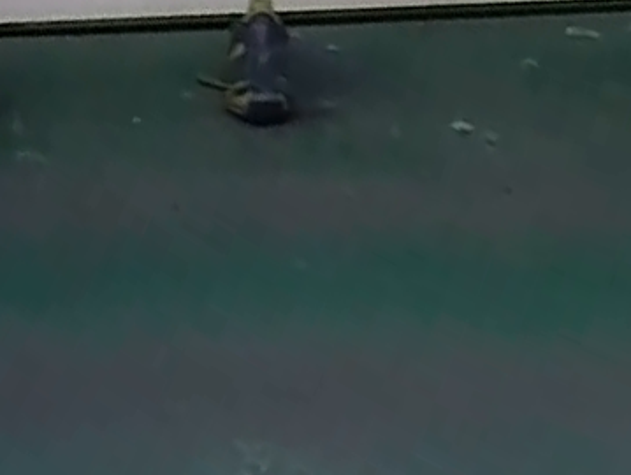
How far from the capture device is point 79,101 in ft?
3.290

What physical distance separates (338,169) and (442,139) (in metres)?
0.099

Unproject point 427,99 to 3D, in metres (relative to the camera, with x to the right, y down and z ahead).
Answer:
(0.105, -0.129, 1.024)

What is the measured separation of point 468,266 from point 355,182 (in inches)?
4.99

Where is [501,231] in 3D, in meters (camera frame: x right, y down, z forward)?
(0.155, -0.005, 0.917)

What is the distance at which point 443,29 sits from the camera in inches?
44.56

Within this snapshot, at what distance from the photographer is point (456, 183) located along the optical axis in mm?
950

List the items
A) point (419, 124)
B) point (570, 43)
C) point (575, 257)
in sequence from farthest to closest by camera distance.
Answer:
1. point (570, 43)
2. point (419, 124)
3. point (575, 257)

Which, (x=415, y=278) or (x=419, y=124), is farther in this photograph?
(x=419, y=124)

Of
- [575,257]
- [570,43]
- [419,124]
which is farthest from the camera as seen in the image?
[570,43]

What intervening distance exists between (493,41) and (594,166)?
0.227 m

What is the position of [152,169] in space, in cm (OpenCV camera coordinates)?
(-14.7, -6.1, 96.6)

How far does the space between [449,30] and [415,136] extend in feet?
0.620

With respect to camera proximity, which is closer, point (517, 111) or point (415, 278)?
point (415, 278)

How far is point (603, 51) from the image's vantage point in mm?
1074

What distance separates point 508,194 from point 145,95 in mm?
346

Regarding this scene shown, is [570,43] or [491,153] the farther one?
[570,43]

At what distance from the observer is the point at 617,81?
1016 mm

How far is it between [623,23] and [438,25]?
0.185 metres

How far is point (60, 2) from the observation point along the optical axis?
117.3 cm

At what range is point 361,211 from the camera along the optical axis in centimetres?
93.6

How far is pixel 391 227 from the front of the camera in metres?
0.928

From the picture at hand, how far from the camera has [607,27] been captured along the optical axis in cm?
113.6
